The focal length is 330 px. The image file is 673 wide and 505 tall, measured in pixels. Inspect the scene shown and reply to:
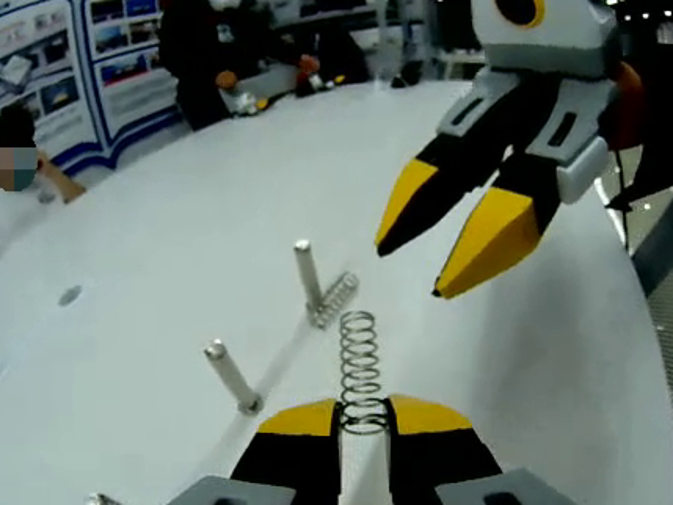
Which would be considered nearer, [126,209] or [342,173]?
[342,173]

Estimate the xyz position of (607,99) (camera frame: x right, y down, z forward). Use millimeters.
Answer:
(123, -70, 102)

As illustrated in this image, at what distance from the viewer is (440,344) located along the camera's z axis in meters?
0.210

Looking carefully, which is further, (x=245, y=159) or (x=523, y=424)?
(x=245, y=159)

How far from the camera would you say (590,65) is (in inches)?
4.05

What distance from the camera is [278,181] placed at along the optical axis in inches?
19.92

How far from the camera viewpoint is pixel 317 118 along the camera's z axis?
901mm

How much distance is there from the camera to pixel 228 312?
0.270 meters

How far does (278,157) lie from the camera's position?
2.026 ft

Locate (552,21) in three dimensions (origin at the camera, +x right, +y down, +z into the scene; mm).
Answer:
(97, -105, 99)

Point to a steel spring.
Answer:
(358, 353)

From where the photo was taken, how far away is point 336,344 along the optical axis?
0.226 m

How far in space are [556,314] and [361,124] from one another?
66.6 centimetres

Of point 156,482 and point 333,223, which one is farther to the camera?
point 333,223

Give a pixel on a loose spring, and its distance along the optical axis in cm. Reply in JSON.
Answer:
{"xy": [334, 297], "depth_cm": 26.5}

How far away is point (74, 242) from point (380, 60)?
2.148 m

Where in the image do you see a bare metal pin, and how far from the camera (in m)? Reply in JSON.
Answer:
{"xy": [229, 377], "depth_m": 0.168}

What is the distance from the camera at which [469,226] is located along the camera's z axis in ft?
0.387

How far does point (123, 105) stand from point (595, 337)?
2.480m

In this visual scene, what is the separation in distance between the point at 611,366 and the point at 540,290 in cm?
8.8
